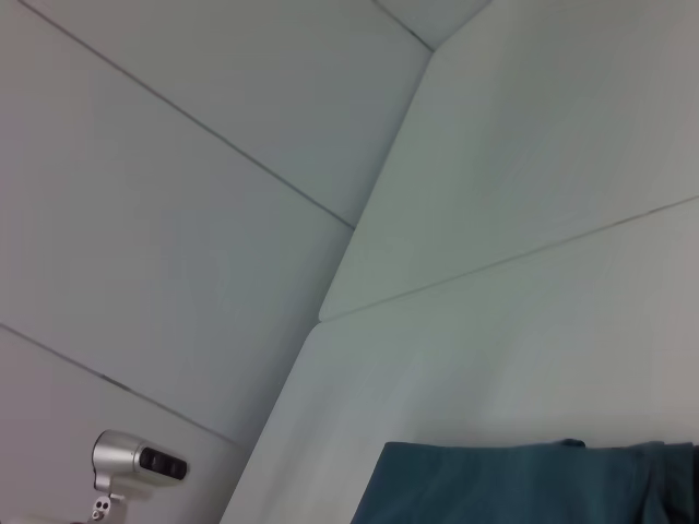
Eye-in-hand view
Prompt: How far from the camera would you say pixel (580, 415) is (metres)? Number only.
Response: 0.442

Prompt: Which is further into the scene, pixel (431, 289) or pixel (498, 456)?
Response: pixel (431, 289)

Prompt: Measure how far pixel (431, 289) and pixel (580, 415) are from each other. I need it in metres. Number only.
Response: 0.302

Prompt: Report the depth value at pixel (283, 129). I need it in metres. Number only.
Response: 1.081

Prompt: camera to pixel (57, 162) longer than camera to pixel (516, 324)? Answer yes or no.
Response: yes

